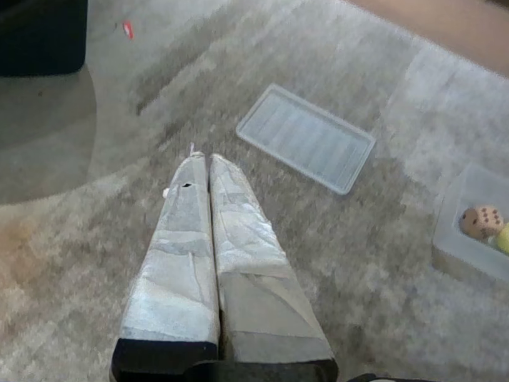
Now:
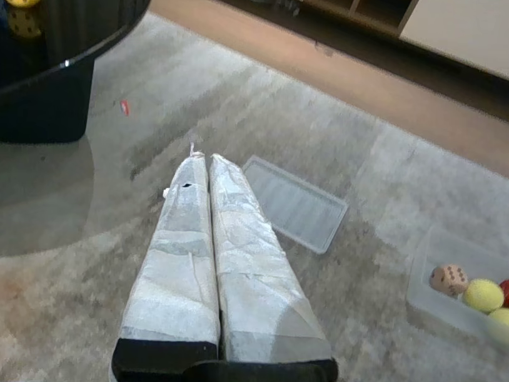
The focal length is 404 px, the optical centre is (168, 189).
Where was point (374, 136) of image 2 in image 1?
[410, 56]
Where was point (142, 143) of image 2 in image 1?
[148, 72]
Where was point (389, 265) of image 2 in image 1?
[416, 205]
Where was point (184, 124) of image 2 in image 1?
[195, 49]
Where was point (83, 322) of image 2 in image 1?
[91, 272]
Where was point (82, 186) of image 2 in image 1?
[85, 124]
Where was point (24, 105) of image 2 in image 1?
[14, 33]
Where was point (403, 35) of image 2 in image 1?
out of view
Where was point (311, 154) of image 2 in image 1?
[337, 81]
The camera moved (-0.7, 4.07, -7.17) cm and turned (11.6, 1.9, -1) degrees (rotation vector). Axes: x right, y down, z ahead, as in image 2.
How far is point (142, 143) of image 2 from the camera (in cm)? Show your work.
Same point in image 1: (148, 72)
Lens distortion: small
Without the rotation = (148, 72) rotated by (-11.6, -1.9, 1) degrees = (137, 156)
Shift in y = 156 - 143 = 13 px
Pixels from centre = 156 - 189 = -33 px
Depth = (focal length × move down - pixels from centre × move ahead) / shift = (404 × 4.07 - (-33) × (-7.17)) / 13 = (1644.28 - 236.61) / 13 = 1407.67 / 13 = 108.3 cm
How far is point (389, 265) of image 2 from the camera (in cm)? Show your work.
Same point in image 1: (416, 205)
Lens distortion: small
Without the rotation = (416, 205) rotated by (-11.6, -1.9, 1) degrees = (404, 292)
Shift in y = 292 - 265 = 27 px
Pixels from centre = 292 - 189 = 103 px
Depth = (focal length × move down - pixels from centre × move ahead) / shift = (404 × 4.07 - 103 × (-7.17)) / 27 = (1644.28 - (-738.51)) / 27 = 2382.79 / 27 = 88.3 cm
